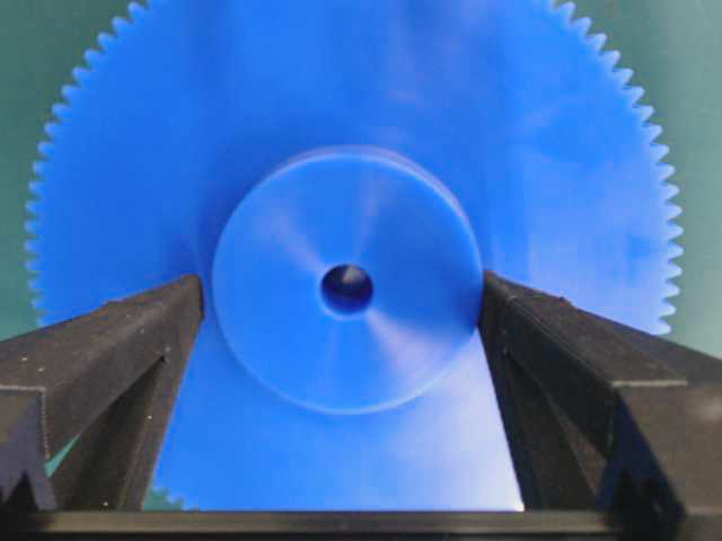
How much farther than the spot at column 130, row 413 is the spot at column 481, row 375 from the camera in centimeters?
approx. 6.1cm
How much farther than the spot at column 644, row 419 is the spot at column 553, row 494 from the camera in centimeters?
approx. 3.4cm
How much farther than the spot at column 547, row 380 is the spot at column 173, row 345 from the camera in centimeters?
approx. 3.7cm
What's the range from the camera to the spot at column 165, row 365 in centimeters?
approx. 15.3cm
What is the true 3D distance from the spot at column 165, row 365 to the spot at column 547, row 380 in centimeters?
approx. 7.9cm
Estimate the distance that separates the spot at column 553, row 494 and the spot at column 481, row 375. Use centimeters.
approx. 7.5cm
